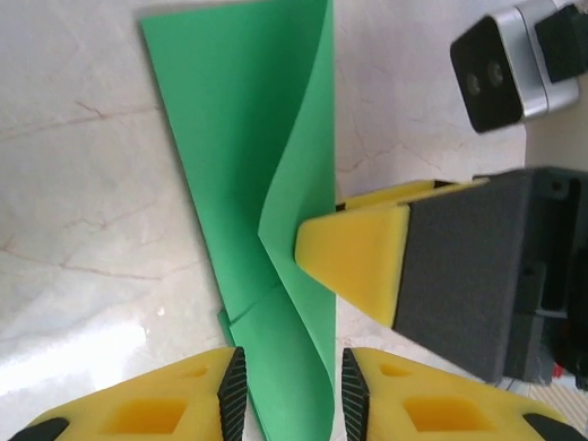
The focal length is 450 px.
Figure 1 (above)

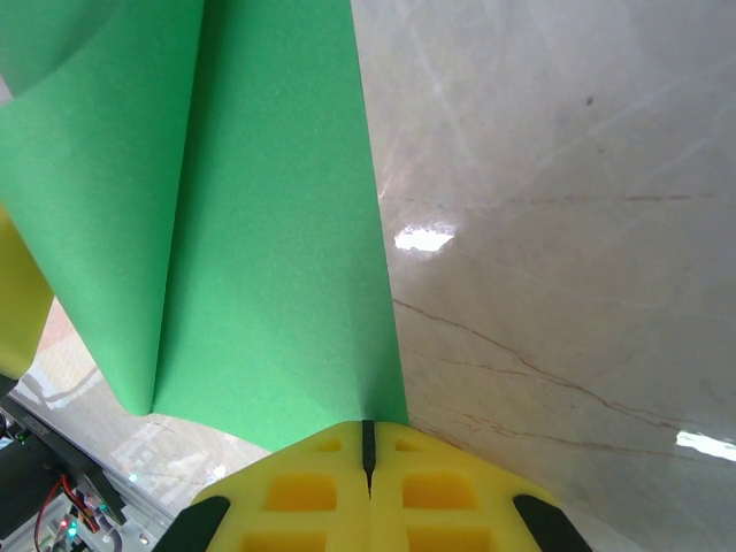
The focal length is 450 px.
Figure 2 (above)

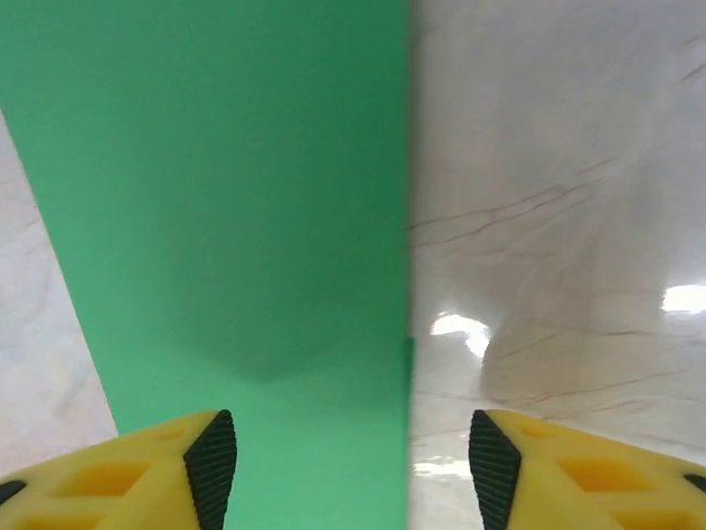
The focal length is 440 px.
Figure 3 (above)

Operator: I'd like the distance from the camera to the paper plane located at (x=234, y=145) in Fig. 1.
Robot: 0.147m
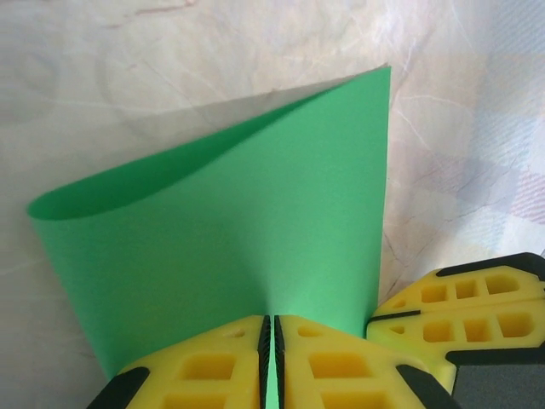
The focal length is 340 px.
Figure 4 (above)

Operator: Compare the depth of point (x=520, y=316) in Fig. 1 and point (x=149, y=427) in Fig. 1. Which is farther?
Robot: Point (x=520, y=316) in Fig. 1
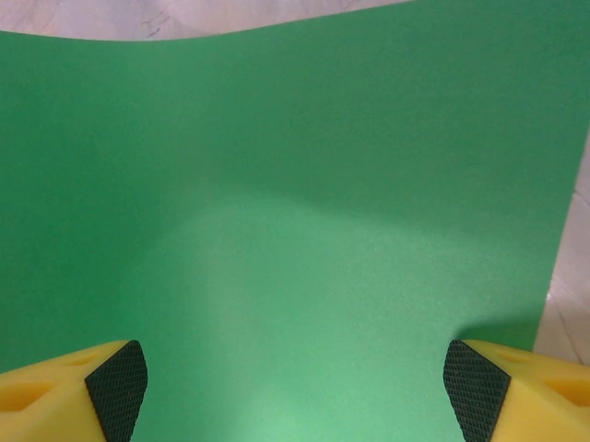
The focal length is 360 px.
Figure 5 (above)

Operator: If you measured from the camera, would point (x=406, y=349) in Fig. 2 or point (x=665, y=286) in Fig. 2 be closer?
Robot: Point (x=665, y=286) in Fig. 2
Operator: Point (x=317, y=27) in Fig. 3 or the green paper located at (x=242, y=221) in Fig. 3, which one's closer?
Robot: Point (x=317, y=27) in Fig. 3
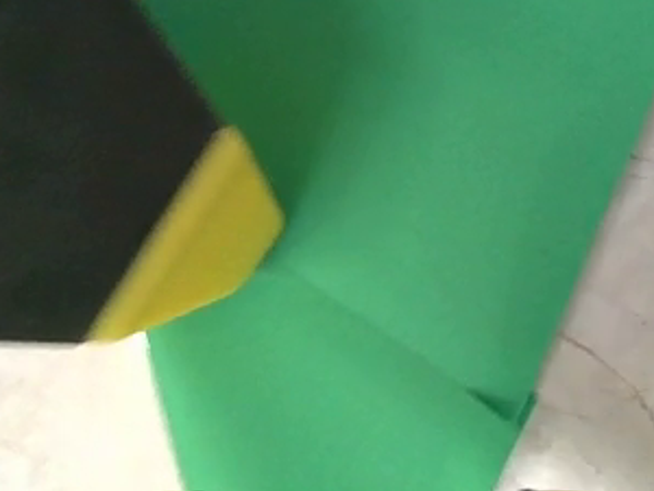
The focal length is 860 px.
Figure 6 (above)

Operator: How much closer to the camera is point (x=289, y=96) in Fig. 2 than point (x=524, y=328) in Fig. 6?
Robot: 0.075m
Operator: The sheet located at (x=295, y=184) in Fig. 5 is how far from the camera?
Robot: 0.110m
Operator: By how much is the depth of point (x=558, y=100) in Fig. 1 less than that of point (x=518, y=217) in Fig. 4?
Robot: 0.133m
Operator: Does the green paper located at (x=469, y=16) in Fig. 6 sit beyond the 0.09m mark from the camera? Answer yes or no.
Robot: Yes
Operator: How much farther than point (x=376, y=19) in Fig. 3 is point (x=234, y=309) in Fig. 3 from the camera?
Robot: 0.041m
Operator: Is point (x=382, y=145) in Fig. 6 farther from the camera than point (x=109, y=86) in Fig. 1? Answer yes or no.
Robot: Yes
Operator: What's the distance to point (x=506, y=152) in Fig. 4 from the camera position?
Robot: 0.197m
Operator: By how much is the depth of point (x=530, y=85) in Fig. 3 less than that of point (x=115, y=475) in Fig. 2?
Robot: 0.244m
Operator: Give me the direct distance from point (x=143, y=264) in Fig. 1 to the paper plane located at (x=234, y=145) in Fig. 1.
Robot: 0.048m
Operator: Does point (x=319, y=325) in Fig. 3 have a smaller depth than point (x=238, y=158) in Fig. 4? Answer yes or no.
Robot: No
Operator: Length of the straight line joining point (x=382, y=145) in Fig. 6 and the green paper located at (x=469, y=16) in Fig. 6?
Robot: 0.025m
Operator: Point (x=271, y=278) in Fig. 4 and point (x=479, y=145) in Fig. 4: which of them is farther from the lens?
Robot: Point (x=479, y=145) in Fig. 4
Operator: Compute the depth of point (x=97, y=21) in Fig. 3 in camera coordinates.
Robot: 0.098m
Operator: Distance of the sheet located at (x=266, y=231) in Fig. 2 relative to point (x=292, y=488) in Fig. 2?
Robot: 0.042m
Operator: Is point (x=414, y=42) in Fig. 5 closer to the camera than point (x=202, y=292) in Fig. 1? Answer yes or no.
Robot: Yes
